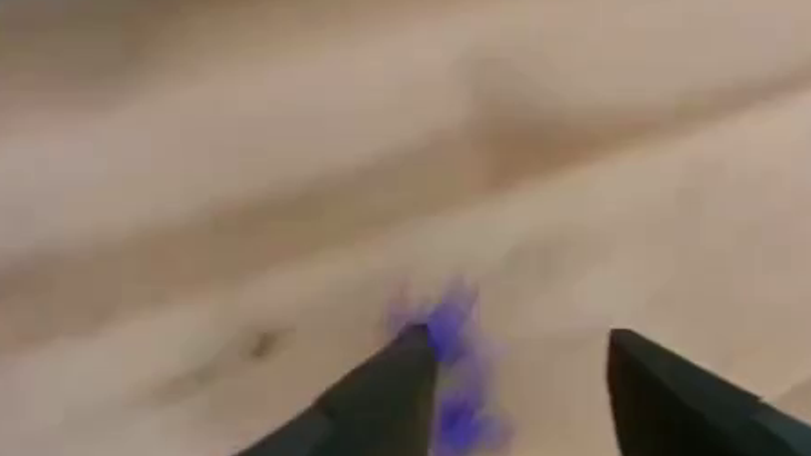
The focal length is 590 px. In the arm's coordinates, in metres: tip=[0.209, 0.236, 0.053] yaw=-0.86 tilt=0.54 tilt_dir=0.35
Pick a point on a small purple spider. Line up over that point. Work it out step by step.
Small purple spider: at (468, 431)
Going straight down, the gripper lands at: (467, 355)
Error right in the picture ≈ 0.000 m
Error up in the picture ≈ -0.021 m
Picture right, in the arm's axes = (cos(yaw), sin(yaw)) = (cos(-0.86), sin(-0.86)) = (0.652, -0.758)
Picture up, in the arm's axes = (-sin(yaw), cos(yaw)) = (0.758, 0.652)
Move = error right × picture right + error up × picture up = 0.000 × (0.652, -0.758) + (-0.021) × (0.758, 0.652) = (-0.016, -0.014) m
New position = tip + move = (0.209, 0.236) + (-0.016, -0.014) = (0.193, 0.222) m
Distance to move = √((-0.016)² + (-0.014)²) = 0.021 m
Lined up before moving (within 0.02 m)? 0.021 ≥ 0.02, so no
